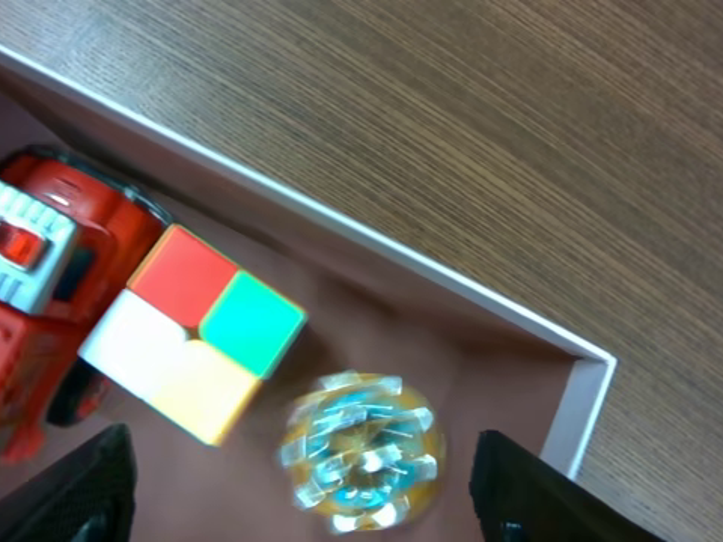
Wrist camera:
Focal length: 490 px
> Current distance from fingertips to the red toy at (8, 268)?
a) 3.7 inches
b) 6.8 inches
a)
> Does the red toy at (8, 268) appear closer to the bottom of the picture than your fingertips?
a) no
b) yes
a)
